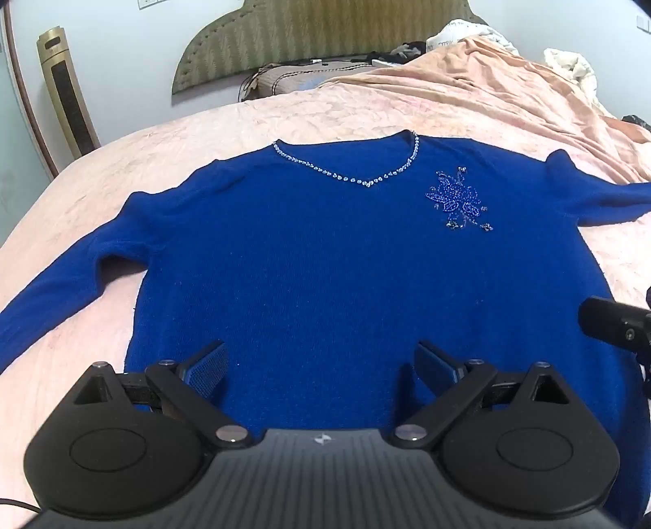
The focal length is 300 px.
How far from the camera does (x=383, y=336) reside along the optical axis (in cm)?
19.0

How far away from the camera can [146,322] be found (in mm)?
204

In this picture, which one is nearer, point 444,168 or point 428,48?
point 444,168

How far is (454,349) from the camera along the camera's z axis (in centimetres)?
17.7

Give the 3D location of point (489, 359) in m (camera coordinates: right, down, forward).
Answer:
(0.107, 0.057, 0.168)

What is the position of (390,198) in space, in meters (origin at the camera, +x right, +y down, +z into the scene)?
(0.069, -0.072, 0.291)

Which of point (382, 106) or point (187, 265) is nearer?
point (187, 265)

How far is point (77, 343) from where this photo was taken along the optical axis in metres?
0.20

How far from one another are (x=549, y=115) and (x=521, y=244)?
1.439 ft

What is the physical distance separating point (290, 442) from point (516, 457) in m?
0.05

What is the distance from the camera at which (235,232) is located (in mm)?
275

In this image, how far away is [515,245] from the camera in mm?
230

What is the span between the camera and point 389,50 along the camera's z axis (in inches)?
51.56

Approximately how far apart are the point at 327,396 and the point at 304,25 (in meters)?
1.59

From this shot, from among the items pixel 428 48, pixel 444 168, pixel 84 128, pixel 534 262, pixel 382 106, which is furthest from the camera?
pixel 84 128

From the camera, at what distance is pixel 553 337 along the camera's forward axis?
0.546 ft

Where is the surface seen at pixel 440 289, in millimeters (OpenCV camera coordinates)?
(87, 13, 211)

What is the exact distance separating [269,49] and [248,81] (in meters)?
0.20

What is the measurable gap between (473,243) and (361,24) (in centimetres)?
155.7

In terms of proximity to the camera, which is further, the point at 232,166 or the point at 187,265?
the point at 232,166

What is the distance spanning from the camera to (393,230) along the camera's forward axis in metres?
0.26

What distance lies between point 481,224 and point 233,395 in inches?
9.86

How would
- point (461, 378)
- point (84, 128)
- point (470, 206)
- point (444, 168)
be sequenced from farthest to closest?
point (84, 128) > point (444, 168) > point (470, 206) > point (461, 378)
